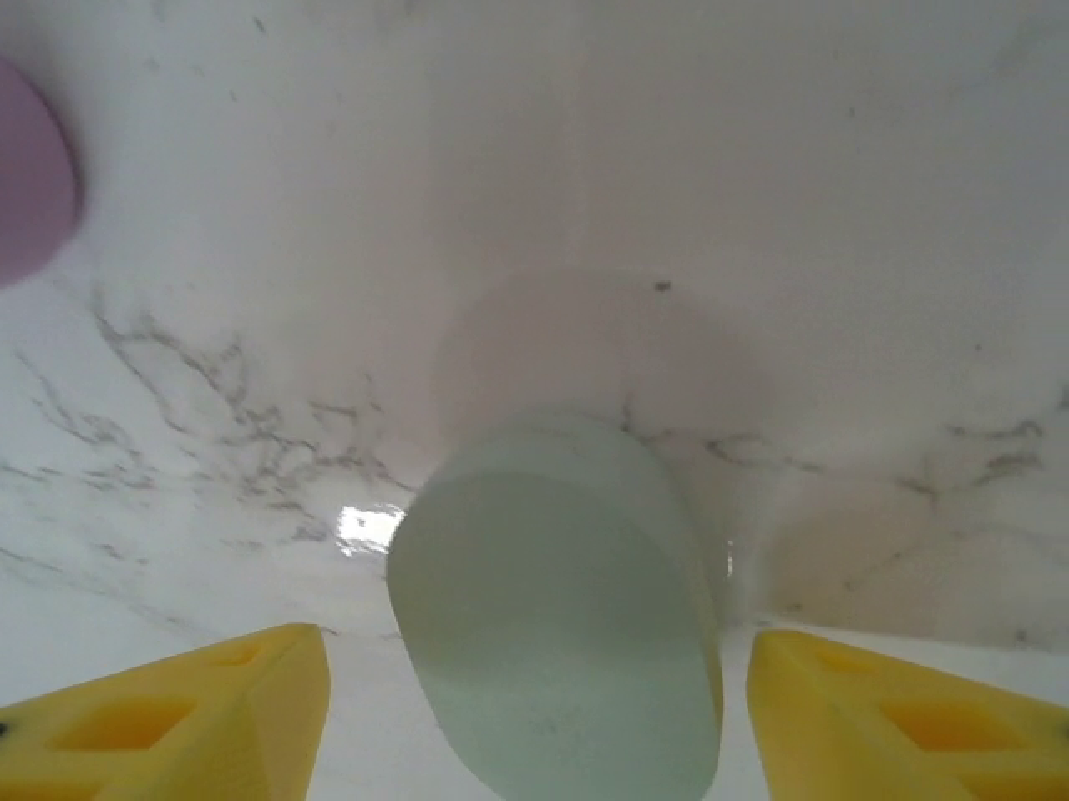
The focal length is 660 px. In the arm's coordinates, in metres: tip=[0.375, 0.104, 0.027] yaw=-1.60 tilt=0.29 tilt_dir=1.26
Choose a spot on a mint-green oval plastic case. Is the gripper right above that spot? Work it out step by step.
Mint-green oval plastic case: at (560, 619)
Going straight down, the gripper lands at: (537, 655)
Error right in the image ~ 0.005 m
Error up in the image ~ 0.012 m
Image right, in the arm's axes = (cos(yaw), sin(yaw)) = (cos(-1.60), sin(-1.60)) = (-0.029, -1.000)
Image up, in the arm's axes = (-sin(yaw), cos(yaw)) = (1.000, -0.029)
Move = error right * image right + error up * image up = 0.005 * (-0.029, -1.000) + 0.012 * (1.000, -0.029) = (0.012, -0.005) m
Goal = tip + move = (0.375, 0.104) + (0.012, -0.005) = (0.387, 0.099) m
Length of the move = sqrt(0.012**2 + (-0.005)**2) = 0.013 m
Lined up (within 0.02 m)? 0.013 < 0.02, so yes
